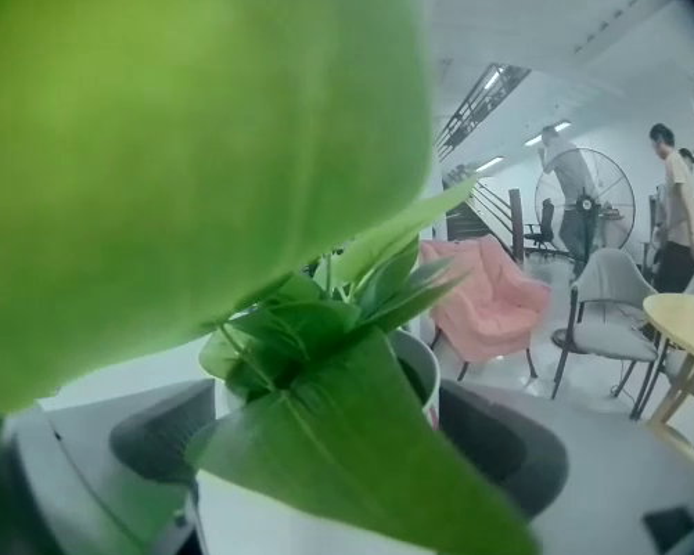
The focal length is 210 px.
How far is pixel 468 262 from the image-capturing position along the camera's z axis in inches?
54.66

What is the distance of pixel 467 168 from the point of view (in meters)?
4.61

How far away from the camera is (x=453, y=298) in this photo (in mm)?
1023

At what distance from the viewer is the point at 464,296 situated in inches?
38.41

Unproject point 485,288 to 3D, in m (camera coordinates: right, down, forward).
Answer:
(0.932, 0.069, 1.291)

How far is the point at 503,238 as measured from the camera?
3451 mm

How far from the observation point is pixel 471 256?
1.41 meters

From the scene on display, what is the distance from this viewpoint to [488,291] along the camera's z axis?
1.28 meters

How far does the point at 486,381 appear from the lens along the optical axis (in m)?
1.21

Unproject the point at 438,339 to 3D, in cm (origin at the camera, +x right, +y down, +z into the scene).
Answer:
(67.4, 44.9, 144.9)

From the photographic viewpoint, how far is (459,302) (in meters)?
0.98

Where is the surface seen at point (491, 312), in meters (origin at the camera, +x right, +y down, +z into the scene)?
(0.872, 0.201, 1.141)
